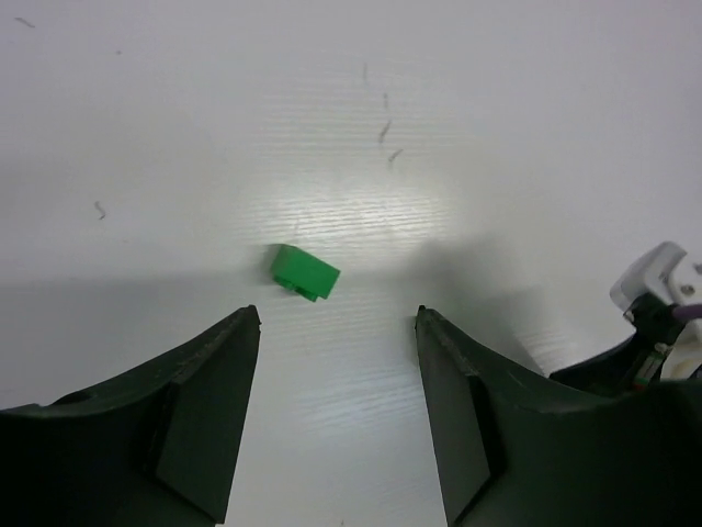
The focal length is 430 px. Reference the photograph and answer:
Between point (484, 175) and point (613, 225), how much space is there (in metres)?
0.150

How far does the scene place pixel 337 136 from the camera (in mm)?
275

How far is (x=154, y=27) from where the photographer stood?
23.0 cm

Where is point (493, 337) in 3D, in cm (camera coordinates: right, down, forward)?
(10.9, 5.8, 33.9)

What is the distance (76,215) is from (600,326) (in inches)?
16.19

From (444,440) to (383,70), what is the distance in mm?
245

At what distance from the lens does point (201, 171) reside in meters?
0.246

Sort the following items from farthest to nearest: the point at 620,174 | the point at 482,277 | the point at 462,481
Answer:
1. the point at 620,174
2. the point at 482,277
3. the point at 462,481

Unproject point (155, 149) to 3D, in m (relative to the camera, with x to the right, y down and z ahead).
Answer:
(-0.110, -0.063, 0.236)

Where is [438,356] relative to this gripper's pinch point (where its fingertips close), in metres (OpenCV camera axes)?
(0.029, 0.006, -0.033)

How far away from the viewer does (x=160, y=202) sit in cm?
23.9

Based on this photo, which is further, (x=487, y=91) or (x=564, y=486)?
(x=487, y=91)

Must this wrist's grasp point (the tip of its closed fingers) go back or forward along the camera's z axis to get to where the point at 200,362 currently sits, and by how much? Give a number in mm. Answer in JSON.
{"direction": "back", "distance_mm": 53}

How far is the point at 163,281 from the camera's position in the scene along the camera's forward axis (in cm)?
24.4

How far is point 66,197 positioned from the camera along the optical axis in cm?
22.2

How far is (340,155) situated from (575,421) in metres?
0.250

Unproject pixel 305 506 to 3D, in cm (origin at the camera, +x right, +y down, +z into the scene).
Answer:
(-3.4, 16.5, 29.0)

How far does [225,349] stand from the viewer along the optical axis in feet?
0.375

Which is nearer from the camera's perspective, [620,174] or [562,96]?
[562,96]

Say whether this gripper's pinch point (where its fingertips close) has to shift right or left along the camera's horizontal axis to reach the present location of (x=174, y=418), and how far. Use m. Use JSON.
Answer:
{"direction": "left", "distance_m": 0.028}

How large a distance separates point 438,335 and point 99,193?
202mm

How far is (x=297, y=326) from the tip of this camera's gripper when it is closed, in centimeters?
13.3

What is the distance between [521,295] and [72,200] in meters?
0.314

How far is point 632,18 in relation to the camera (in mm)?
367

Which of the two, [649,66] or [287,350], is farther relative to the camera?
[649,66]

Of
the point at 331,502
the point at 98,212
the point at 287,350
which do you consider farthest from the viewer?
the point at 331,502

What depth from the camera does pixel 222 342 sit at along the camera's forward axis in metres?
0.111
